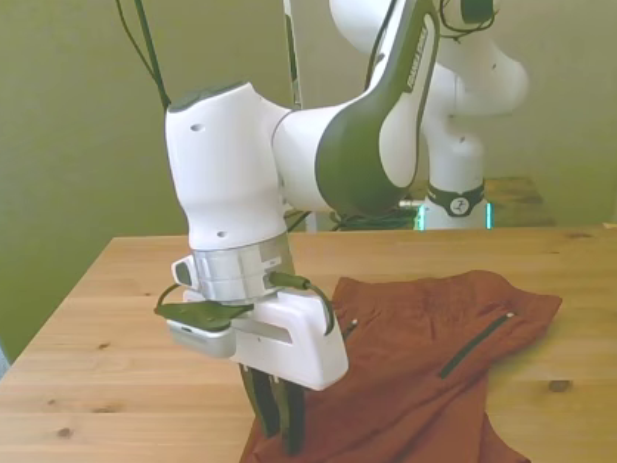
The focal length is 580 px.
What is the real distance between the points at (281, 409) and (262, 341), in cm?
7.5
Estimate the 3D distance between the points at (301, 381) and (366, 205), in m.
0.16
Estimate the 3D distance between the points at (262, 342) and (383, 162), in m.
0.19
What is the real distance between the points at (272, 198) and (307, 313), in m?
0.10
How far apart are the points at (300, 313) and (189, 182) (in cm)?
13.9
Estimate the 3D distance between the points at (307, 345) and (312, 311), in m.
0.03
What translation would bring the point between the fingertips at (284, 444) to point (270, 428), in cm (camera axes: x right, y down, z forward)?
-1.4, -1.5, 0.4
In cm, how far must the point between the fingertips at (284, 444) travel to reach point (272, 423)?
2.4
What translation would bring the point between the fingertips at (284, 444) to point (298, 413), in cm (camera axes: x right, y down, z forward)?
1.9, -3.8, -2.9
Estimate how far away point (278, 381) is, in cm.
53.8
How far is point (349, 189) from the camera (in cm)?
48.6
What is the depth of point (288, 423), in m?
0.56
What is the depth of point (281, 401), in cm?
54.6
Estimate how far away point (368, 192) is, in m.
0.49
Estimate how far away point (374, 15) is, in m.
0.58
